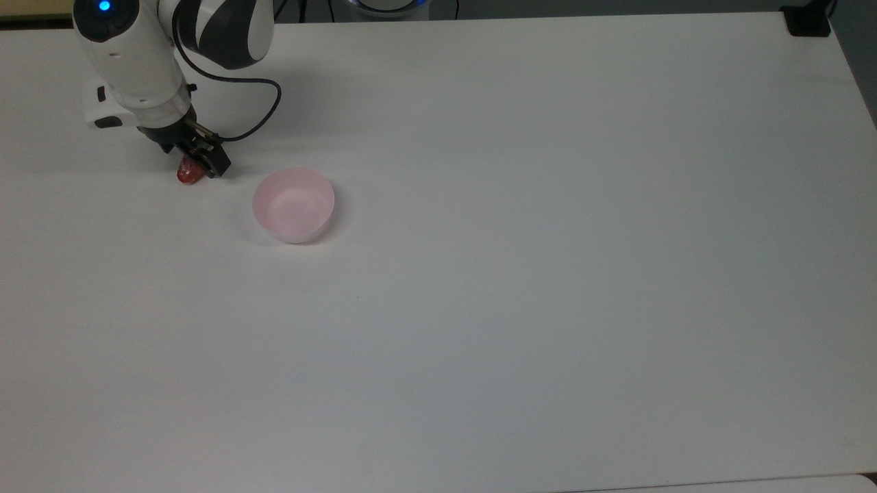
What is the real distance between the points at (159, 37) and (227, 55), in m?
0.073
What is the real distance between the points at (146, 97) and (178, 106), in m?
0.048
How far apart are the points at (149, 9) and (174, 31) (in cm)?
5.4
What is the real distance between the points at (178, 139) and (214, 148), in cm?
5.0
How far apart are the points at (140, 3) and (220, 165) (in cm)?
29.6
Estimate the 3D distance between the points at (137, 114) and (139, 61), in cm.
10.3
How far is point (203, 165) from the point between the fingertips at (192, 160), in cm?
7.0
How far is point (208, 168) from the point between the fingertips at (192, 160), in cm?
7.2
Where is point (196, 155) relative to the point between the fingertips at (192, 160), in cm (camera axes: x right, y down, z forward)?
3.4, 0.2, -6.6
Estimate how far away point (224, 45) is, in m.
0.699
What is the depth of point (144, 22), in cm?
64.9
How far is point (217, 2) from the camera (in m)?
0.689
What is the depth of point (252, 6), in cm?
69.8
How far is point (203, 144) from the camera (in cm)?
86.5
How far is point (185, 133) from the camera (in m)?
0.833
